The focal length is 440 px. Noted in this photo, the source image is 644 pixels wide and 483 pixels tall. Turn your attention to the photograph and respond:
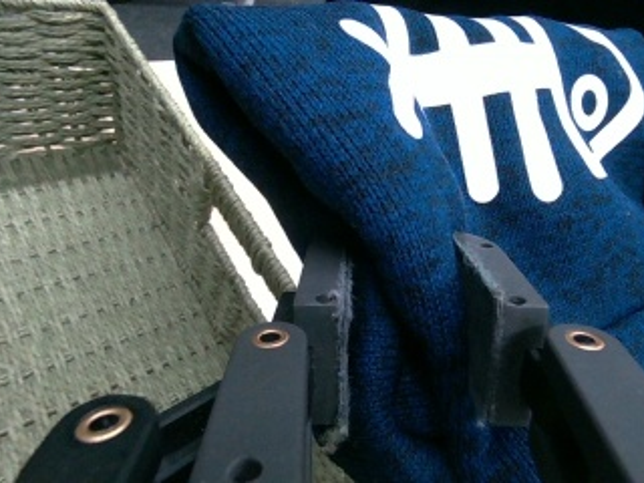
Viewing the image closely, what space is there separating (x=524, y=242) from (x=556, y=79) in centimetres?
6.3

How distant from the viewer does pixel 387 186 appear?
84 mm

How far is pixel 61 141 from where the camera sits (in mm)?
335

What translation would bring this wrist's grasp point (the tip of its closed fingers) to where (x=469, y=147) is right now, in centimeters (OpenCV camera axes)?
(2.0, -3.2, 0.4)

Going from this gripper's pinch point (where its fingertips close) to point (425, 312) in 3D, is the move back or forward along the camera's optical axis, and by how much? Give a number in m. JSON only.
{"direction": "back", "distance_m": 0.027}

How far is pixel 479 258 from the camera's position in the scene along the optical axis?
0.084 metres

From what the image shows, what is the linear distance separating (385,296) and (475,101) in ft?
0.210

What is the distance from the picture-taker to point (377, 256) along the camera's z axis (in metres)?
0.086

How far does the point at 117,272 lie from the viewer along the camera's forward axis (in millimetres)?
294

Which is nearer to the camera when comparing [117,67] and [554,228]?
[554,228]

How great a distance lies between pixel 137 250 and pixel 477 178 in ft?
0.837

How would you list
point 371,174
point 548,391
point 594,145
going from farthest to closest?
point 594,145 > point 371,174 > point 548,391

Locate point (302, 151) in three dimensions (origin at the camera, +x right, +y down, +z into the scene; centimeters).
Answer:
(-0.3, -1.7, 8.3)

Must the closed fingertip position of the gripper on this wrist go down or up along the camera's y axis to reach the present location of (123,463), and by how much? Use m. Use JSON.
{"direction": "down", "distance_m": 0.019}

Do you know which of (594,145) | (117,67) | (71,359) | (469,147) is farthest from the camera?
(117,67)

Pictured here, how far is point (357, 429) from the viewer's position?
87mm

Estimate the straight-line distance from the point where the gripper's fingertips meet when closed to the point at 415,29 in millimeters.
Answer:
62

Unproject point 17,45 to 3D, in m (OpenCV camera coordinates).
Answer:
(-0.179, -0.116, 0.273)

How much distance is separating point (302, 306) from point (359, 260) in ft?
0.079

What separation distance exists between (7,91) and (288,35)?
0.284 metres

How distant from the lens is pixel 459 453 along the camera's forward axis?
85 millimetres

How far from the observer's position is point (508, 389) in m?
0.073

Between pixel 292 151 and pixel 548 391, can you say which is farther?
pixel 292 151

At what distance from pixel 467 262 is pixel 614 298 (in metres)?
0.081

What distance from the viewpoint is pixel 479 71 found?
11.8 centimetres

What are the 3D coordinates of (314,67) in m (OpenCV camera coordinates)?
(-0.001, -0.034, 0.086)

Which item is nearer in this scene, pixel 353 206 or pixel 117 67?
pixel 353 206
